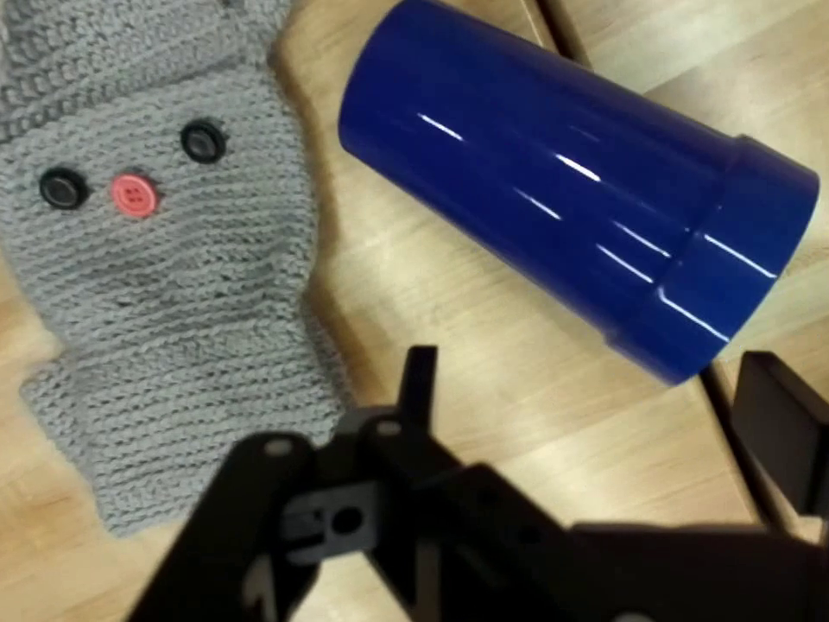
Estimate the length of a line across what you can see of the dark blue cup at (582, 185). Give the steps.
Actual size: about 14.6 cm
Endpoints: (360, 55), (768, 294)
Size in pixels = sqrt((768 - 360)^2 + (294 - 55)^2) = 473 px
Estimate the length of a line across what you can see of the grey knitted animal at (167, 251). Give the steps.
Actual size: about 13.5 cm
Endpoints: (15, 274), (315, 230)
Size in pixels = sqrt((315 - 15)^2 + (274 - 230)^2) = 303 px
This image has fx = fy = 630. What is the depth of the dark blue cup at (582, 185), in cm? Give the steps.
Depth = focal length * actual size / size in pixels = 630 * 14.6 / 473 = 19.4 cm
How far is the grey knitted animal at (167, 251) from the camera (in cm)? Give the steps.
Depth = focal length * actual size / size in pixels = 630 * 13.5 / 303 = 28.1 cm
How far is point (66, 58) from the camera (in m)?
0.258
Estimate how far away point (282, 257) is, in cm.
26.4
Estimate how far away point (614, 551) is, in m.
0.088
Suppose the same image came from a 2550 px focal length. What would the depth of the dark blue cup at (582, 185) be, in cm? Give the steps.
Depth = focal length * actual size / size in pixels = 2550 * 14.6 / 473 = 78.7 cm
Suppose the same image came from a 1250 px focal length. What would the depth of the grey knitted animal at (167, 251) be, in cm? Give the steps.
Depth = focal length * actual size / size in pixels = 1250 * 13.5 / 303 = 55.7 cm
